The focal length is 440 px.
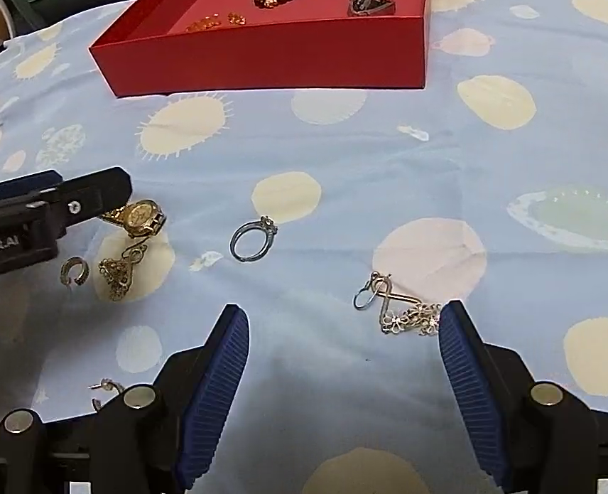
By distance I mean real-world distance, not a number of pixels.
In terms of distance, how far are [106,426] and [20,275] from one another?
22.1cm

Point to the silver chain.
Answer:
(398, 308)

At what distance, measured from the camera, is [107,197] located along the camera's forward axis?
17.6cm

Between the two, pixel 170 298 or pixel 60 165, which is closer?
pixel 170 298

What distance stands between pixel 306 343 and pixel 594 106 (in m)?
0.207

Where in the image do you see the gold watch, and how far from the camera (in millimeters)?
[139, 219], 230 millimeters

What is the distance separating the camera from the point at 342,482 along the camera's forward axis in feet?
0.463

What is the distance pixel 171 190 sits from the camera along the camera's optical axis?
0.782ft

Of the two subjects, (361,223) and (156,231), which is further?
(156,231)

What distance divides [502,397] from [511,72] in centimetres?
22.7

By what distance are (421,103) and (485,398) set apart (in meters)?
0.195

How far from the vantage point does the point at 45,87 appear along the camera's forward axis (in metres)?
0.363

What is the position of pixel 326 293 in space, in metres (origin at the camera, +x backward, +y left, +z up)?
(-0.184, -0.009, -0.020)

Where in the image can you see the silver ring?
(253, 240)

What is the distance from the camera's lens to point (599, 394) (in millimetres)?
131

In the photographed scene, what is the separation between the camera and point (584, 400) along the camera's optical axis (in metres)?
0.132

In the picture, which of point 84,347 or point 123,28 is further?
point 123,28

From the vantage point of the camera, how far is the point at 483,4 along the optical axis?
27.9 centimetres

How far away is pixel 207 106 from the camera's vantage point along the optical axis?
276mm

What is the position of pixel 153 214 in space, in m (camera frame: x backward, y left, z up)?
(-0.229, 0.082, 0.016)
